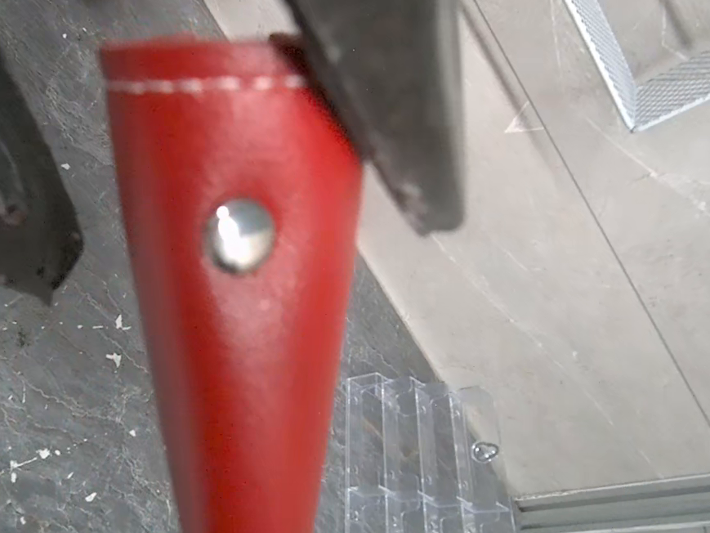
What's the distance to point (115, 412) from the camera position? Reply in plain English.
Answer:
From the viewpoint of this photo, point (115, 412) is 32.9 cm away.
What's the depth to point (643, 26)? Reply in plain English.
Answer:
Point (643, 26) has a depth from the camera of 52.8 cm.
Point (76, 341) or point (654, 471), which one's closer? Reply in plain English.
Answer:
Of point (654, 471) and point (76, 341), the one in front from the camera's view is point (76, 341).
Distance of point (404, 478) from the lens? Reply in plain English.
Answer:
From where the picture was taken, point (404, 478) is about 50.7 cm away.
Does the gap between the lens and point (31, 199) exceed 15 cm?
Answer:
no
